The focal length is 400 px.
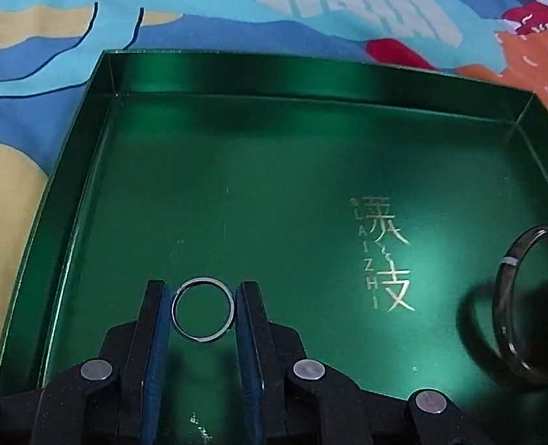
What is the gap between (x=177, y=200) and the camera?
188 millimetres

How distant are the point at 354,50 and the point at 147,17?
0.165m

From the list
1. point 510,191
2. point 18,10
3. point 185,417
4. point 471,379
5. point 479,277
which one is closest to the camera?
point 185,417

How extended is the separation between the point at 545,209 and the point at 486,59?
0.528 feet

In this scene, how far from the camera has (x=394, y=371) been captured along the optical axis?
15.6 centimetres

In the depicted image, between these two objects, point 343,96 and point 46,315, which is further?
point 343,96

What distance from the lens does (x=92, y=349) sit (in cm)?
14.1

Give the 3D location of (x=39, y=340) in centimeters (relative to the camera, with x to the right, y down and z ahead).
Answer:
(-8.6, 4.7, 12.9)

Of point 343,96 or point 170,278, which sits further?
point 343,96

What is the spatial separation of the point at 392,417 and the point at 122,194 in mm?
158

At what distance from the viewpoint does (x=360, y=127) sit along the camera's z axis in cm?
23.6

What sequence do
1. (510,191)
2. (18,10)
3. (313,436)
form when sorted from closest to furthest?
(313,436)
(510,191)
(18,10)

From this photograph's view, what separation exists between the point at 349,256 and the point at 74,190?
0.130 meters

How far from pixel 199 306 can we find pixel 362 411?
4.05 inches

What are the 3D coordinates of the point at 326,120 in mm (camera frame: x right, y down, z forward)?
(32, -60, 235)

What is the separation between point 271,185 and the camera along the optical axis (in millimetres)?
202

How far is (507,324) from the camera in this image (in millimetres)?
156

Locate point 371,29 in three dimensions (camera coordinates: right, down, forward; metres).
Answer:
(0.084, -0.152, 0.294)

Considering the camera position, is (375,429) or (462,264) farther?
(462,264)

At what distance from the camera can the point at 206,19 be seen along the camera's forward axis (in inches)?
11.15

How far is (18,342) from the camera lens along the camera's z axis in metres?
0.115

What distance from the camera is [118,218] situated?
0.177 meters

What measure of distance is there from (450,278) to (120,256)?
6.10 inches
